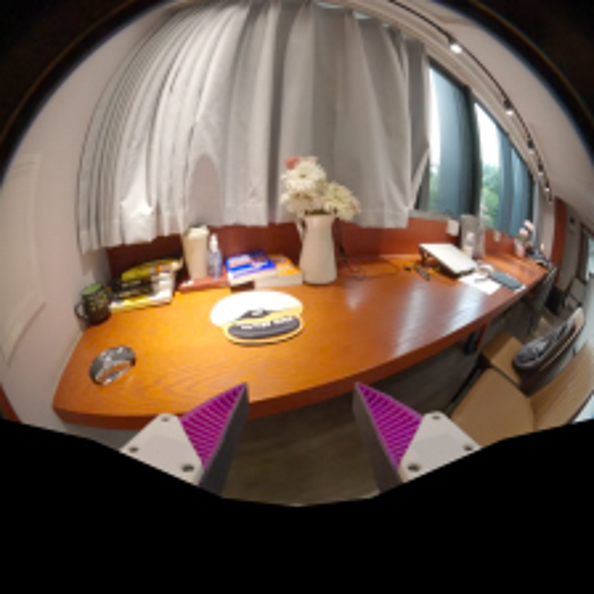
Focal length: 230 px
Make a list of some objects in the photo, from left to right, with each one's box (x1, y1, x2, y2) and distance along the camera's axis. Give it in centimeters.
book: [109, 286, 172, 313]; 59.5 cm
book: [109, 273, 175, 300]; 59.7 cm
book: [178, 265, 228, 294]; 68.4 cm
clear plastic bottle: [207, 233, 223, 278]; 67.4 cm
book: [225, 249, 276, 286]; 71.3 cm
book: [255, 255, 302, 289]; 71.7 cm
white flower: [281, 159, 326, 194]; 56.7 cm
white flower vase: [297, 215, 337, 284]; 71.4 cm
white flower: [324, 183, 361, 220]; 59.7 cm
laptop: [419, 244, 477, 276]; 93.0 cm

